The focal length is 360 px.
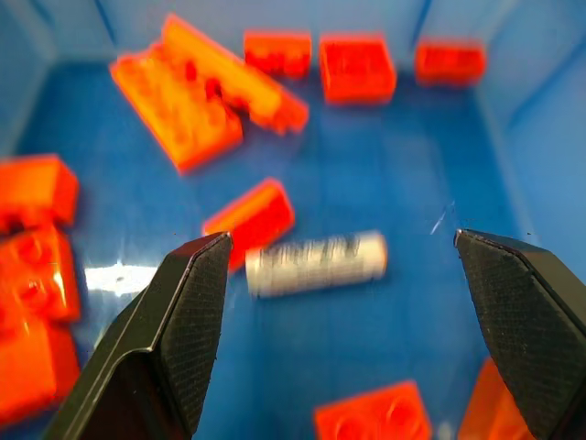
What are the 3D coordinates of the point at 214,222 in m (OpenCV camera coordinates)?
(-0.027, 0.001, 0.134)

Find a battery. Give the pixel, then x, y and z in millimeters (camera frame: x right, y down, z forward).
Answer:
(317,263), at (10, 15, 128)

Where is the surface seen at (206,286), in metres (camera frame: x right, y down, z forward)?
(-0.018, 0.015, 0.079)

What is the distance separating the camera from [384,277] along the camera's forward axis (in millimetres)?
136

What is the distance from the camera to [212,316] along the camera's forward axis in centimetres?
8.2

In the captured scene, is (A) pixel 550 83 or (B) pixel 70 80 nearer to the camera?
(A) pixel 550 83

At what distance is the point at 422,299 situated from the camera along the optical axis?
5.24 inches

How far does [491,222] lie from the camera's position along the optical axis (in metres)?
0.151

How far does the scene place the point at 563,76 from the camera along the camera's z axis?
0.430ft

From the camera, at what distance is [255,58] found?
0.172 metres

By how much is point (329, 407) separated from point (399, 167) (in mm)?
104

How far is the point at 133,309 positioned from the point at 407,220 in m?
0.116

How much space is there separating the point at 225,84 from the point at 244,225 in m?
0.061

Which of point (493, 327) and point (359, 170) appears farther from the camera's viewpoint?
point (359, 170)

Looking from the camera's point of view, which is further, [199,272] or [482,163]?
[482,163]

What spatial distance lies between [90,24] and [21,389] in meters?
0.154

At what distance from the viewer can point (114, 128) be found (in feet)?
0.527

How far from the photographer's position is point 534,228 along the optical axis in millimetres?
136
